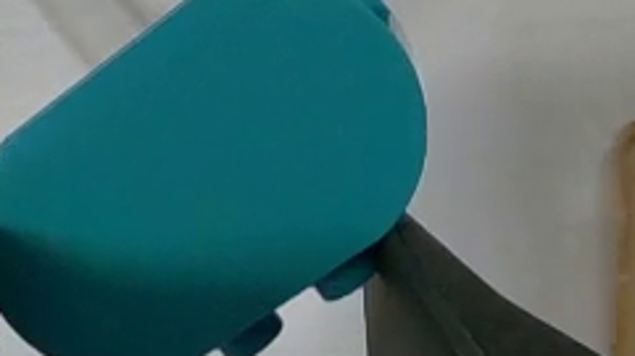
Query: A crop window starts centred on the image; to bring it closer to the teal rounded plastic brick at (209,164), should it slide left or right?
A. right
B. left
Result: B. left
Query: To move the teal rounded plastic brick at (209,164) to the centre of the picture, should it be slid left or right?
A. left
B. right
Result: B. right
